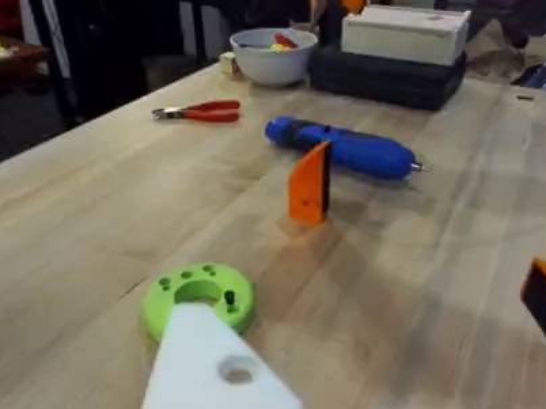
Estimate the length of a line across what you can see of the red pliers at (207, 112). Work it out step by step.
Actual size ≈ 12.9 cm
Opposite edges: (155, 118), (239, 109)
Size in pixels = √((239 − 155)² + (118 − 109)²) = 84 px
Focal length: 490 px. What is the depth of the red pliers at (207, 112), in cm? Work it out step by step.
Depth = focal length × actual size / size in pixels = 490 × 12.9 / 84 = 75.2 cm
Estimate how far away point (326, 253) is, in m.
0.479
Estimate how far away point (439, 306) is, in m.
0.419
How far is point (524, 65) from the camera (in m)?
1.427
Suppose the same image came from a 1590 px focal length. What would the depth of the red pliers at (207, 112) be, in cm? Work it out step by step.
Depth = focal length × actual size / size in pixels = 1590 × 12.9 / 84 = 244.2 cm
